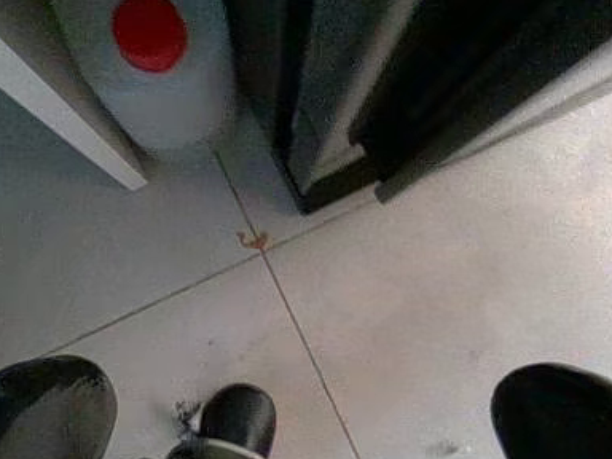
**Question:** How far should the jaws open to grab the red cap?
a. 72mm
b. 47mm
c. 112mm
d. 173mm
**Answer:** b.

